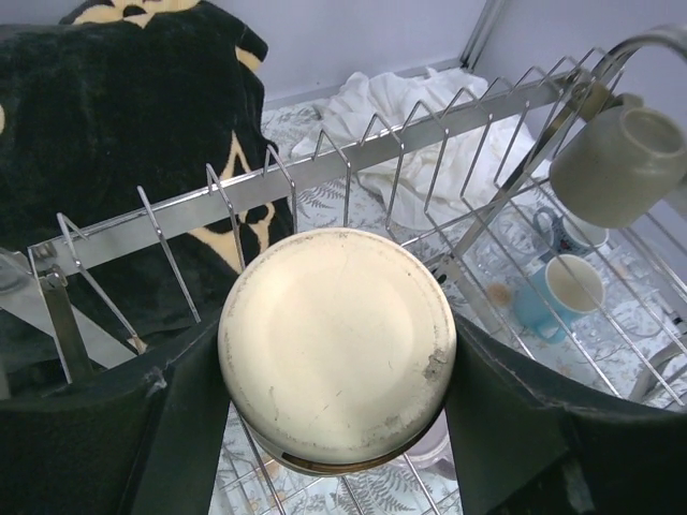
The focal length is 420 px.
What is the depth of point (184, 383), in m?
0.096
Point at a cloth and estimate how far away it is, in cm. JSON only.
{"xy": [388, 96], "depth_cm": 74.9}
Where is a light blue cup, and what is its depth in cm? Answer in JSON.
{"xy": [559, 287], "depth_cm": 55.2}
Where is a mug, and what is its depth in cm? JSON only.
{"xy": [626, 160], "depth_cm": 23.4}
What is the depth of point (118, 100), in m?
0.370
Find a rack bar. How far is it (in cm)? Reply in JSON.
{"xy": [113, 238], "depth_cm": 19.1}
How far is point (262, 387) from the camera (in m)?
0.101
